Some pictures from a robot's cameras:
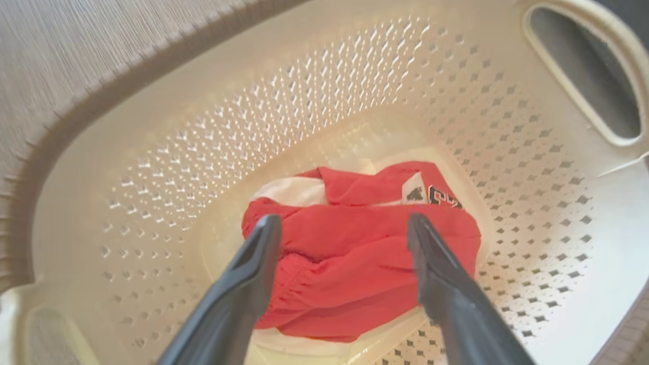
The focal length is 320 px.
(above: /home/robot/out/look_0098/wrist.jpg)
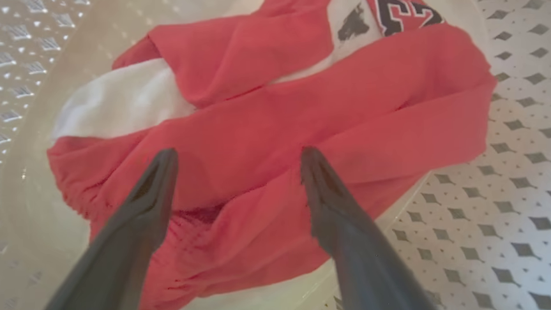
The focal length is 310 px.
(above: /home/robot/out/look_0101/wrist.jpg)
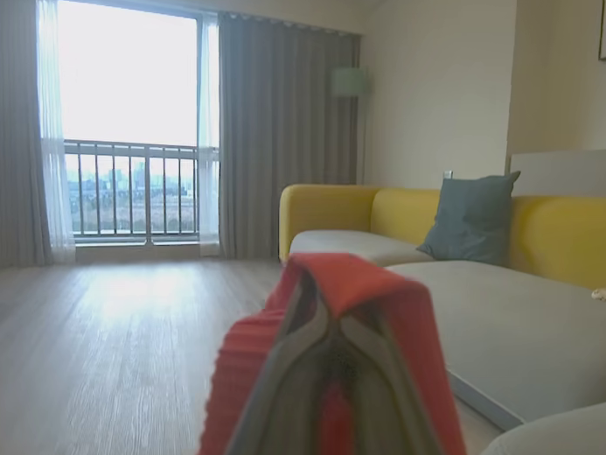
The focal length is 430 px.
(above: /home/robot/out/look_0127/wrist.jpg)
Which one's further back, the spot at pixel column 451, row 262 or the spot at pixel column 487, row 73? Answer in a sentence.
Seen from the camera, of the spot at pixel column 451, row 262 and the spot at pixel column 487, row 73 the further one is the spot at pixel column 487, row 73.

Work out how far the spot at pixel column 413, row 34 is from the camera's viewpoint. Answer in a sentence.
The z-distance from the camera to the spot at pixel column 413, row 34 is 303.2cm.

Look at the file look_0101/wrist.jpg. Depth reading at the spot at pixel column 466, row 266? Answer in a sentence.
The camera sees the spot at pixel column 466, row 266 at a depth of 14.3cm.

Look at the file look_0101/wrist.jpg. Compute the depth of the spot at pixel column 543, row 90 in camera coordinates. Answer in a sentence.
The range from the camera to the spot at pixel column 543, row 90 is 13.6cm.

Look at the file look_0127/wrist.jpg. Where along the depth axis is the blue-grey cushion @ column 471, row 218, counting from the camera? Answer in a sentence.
Measured from the camera, the blue-grey cushion @ column 471, row 218 is 185.3cm away.

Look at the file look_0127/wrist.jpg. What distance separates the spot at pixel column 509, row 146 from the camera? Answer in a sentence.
The distance from the camera to the spot at pixel column 509, row 146 is 220.4cm.

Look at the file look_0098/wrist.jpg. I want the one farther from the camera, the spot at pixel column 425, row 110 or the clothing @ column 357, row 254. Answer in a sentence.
Checking the spot at pixel column 425, row 110 against the clothing @ column 357, row 254, the farther from the camera turns out to be the spot at pixel column 425, row 110.

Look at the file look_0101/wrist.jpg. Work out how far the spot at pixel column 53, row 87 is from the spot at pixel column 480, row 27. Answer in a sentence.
As the crow flies, the spot at pixel column 53, row 87 to the spot at pixel column 480, row 27 is 20.4cm.

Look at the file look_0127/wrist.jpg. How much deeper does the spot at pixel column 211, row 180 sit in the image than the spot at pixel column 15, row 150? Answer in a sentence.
Depth-wise, the spot at pixel column 211, row 180 exceeds the spot at pixel column 15, row 150 by 60.6cm.

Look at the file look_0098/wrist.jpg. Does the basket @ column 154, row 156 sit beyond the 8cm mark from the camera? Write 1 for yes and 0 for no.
1

